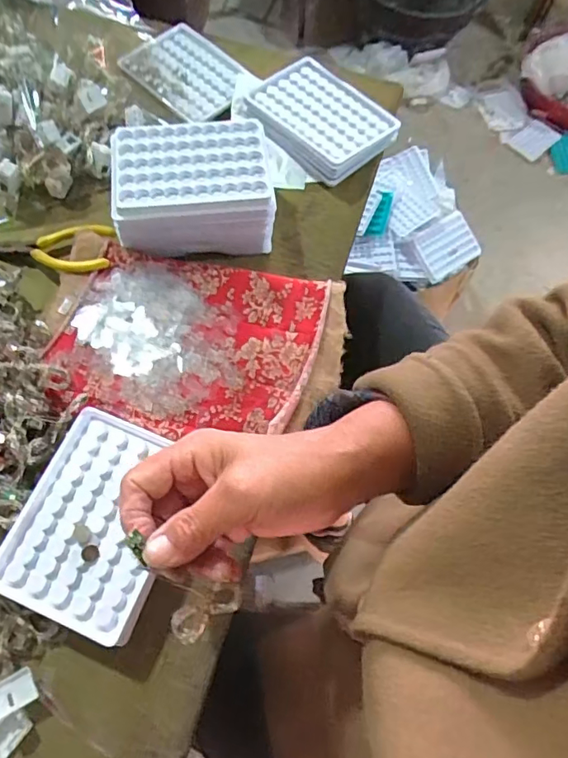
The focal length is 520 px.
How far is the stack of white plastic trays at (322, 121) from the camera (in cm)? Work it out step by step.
Endpoints: (274, 73), (369, 161)
Real span ≈ 12.7 cm
Span in pixels = √((369 − 274)² + (161 − 73)²) = 129 px
Distance from the camera = focal length × real span ÷ span in pixels = 520 × 12.7 ÷ 129 = 51.2 cm
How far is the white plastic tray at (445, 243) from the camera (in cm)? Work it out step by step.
Endpoints: (418, 264), (473, 232)
Real span ≈ 11.4 cm
Span in pixels = √((473 − 418)² + (264 − 232)²) = 64 px
Distance from the camera = focal length × real span ÷ span in pixels = 520 × 11.4 ÷ 64 = 92.6 cm
